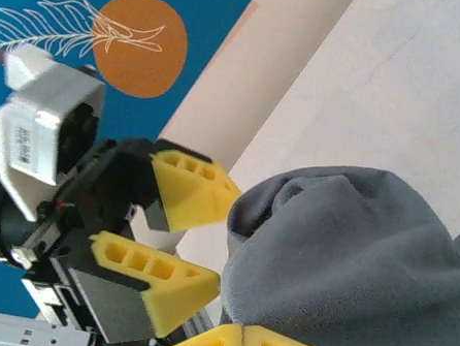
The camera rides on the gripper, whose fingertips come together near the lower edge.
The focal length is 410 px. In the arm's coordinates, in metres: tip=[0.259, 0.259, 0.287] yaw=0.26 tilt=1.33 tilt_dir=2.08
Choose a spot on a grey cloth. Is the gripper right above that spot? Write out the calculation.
Grey cloth: at (304, 283)
Spot straight below the gripper: below the picture
Offset right in the picture ≈ -0.001 m
Offset up in the picture ≈ 0.029 m
Picture right, in the arm's axes = (cos(yaw), sin(yaw)) = (cos(0.26), sin(0.26)) = (0.966, 0.257)
Picture up, in the arm's axes = (-sin(yaw), cos(yaw)) = (-0.257, 0.966)
Move = offset right × picture right + offset up × picture up = -0.001 × (0.966, 0.257) + 0.029 × (-0.257, 0.966) = (-0.008, 0.028) m
Target = tip + move = (0.259, 0.259) + (-0.008, 0.028) = (0.251, 0.287) m
Distance to move = √((-0.008)² + 0.028²) = 0.029 m
Lined up (within 0.02 m)? 0.029 ≥ 0.02, so no
